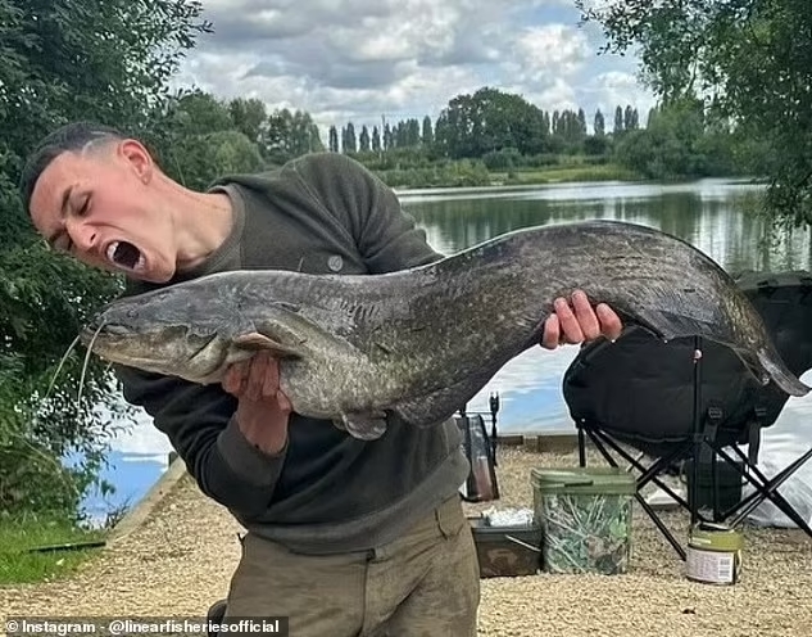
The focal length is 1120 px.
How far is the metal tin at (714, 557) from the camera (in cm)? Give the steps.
Edge pixels: (715, 523), (715, 585)
Physical size ≈ 29.1 cm
Size in pixels = 585 - 523 = 62 px
Distance from the camera = focal length · physical size / size in pixels = 1120 · 29.1 / 62 = 525.7 cm
